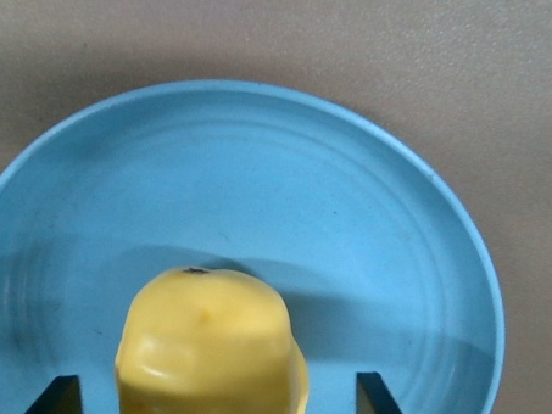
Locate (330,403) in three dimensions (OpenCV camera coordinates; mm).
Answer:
(23, 82, 194)

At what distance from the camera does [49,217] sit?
172 mm

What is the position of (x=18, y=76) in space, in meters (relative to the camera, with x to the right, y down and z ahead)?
(-0.095, -0.048, 0.169)

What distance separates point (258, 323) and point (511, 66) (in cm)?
12.1

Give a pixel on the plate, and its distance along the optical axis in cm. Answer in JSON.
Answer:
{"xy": [346, 206], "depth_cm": 17.0}

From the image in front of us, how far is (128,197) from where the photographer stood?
0.568 ft

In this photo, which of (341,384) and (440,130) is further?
(341,384)

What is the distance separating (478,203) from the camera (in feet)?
0.581

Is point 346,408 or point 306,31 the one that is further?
point 346,408

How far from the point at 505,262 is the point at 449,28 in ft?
0.291

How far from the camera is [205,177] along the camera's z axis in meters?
0.171

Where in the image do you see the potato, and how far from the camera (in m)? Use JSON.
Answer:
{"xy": [213, 391], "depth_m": 0.144}

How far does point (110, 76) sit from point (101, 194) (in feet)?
0.141

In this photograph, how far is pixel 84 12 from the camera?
0.534 ft

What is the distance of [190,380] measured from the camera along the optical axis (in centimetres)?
14.3

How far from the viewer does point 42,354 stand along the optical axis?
7.46 inches

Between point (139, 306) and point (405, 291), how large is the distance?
0.097 m

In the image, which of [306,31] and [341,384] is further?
[341,384]

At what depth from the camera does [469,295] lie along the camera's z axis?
16.9 cm
